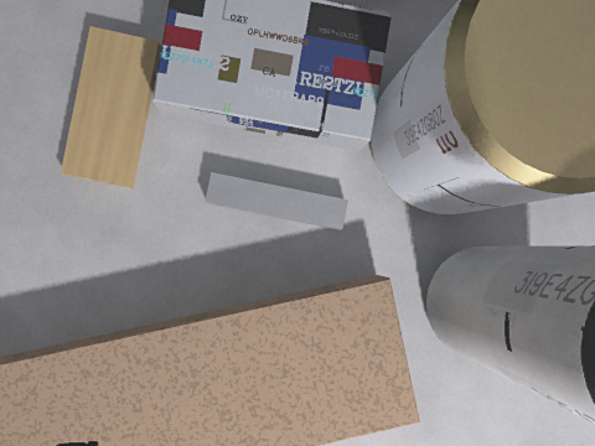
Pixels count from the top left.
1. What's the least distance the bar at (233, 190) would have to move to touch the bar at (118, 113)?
about 3cm
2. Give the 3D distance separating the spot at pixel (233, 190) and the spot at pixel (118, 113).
about 6cm
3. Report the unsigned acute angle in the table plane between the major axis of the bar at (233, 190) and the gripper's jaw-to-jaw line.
about 10°
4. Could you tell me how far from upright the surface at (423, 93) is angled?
about 0°
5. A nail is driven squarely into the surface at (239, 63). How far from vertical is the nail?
about 0°
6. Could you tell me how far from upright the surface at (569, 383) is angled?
about 0°
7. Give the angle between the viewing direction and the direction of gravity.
about 5°
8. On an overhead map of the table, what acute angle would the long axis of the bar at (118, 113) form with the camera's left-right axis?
about 79°
